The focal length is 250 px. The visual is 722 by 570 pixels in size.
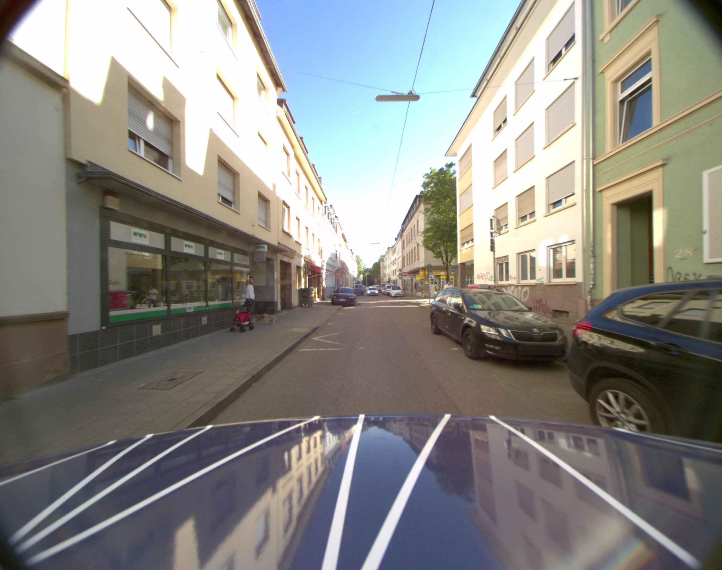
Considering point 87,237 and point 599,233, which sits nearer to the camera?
point 87,237

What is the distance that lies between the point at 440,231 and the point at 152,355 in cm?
1968

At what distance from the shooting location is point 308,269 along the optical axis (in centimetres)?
1875

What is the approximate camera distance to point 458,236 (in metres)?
19.2

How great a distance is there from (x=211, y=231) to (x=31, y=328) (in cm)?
440

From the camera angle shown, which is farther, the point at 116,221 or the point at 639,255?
the point at 639,255

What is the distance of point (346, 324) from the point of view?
11.2 metres

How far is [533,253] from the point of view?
10.7 metres

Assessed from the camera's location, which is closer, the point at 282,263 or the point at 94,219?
the point at 94,219

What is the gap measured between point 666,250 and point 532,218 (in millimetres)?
5493

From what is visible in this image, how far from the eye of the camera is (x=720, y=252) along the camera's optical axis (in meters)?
4.88

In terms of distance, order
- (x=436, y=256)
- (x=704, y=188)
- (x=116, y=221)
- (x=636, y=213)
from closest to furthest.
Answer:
(x=116, y=221) → (x=704, y=188) → (x=636, y=213) → (x=436, y=256)

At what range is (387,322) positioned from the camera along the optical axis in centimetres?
1097

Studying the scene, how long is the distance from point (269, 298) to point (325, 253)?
15.8 m

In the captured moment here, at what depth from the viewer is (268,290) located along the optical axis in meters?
12.9

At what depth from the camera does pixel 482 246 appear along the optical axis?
15.2 meters

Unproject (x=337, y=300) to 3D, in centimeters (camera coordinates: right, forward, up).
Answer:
(-194, 1950, -97)

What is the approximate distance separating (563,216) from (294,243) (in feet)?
44.2

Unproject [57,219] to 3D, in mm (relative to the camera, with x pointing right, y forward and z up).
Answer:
(-4749, 3944, 1058)

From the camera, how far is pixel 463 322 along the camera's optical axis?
560 cm

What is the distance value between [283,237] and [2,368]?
11.4m

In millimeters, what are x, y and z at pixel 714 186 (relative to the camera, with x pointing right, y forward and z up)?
(6873, 4949, 1970)

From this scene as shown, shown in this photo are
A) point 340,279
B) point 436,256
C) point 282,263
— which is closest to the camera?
point 282,263
